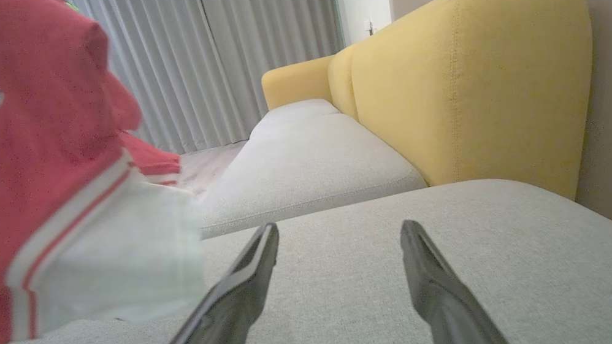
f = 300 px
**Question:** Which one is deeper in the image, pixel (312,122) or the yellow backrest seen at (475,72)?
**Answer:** pixel (312,122)

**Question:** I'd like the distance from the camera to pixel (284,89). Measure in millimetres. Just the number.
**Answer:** 2846

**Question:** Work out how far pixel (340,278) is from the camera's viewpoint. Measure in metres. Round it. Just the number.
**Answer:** 0.30

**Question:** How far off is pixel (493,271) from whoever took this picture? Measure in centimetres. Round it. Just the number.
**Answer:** 26

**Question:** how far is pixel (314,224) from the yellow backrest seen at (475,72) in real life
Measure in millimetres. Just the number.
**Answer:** 402

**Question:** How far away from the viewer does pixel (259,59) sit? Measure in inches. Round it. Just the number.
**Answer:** 142

